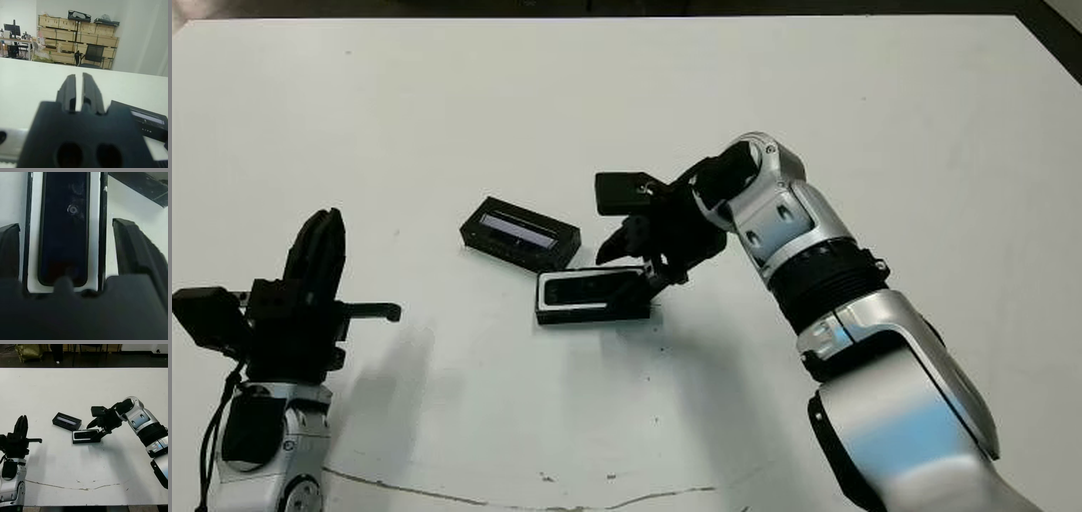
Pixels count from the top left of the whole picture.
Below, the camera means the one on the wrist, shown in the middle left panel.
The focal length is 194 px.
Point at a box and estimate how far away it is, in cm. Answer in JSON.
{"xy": [31, 207], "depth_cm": 11.8}
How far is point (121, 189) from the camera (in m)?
0.145
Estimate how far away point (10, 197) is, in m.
0.138
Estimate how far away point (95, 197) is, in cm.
12.1
